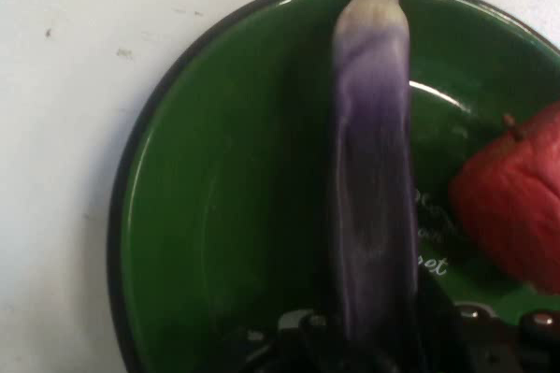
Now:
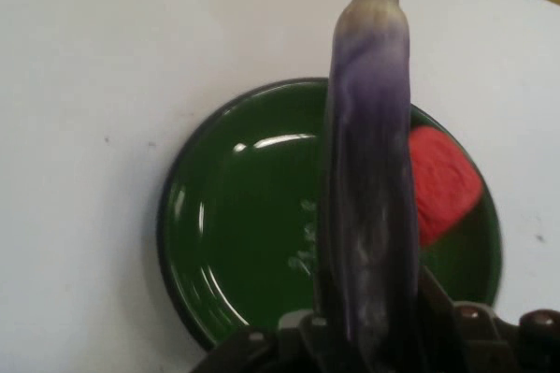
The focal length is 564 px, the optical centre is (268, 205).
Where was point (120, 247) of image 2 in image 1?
[49, 225]
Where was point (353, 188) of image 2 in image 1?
moved
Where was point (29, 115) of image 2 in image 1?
out of view
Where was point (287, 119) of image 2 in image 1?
hidden
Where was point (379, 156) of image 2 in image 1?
moved
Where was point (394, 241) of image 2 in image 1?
moved
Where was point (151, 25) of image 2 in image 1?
out of view
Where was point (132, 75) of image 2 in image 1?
out of view
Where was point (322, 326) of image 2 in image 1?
on the gripper
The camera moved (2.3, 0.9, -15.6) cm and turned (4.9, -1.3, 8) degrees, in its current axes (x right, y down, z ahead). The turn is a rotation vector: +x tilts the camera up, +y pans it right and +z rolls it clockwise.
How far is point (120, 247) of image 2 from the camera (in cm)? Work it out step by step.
In image 1: (49, 225)
Lens distortion: small
Without the rotation = (49, 225) rotated by (-4.9, 1.3, -8) degrees = (70, 303)
Shift in y = 303 - 247 = 56 px
Pixels from centre = 303 - 205 = 98 px
Depth = (focal length × move down - pixels from centre × move ahead) / shift = (564 × 0.9 - 98 × (-15.6)) / 56 = (507.6 - (-1528.8)) / 56 = 2036.4 / 56 = 36.4 cm
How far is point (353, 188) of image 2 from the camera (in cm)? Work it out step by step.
In image 1: it moved, so can't triangulate
Depth ≈ 17.2 cm
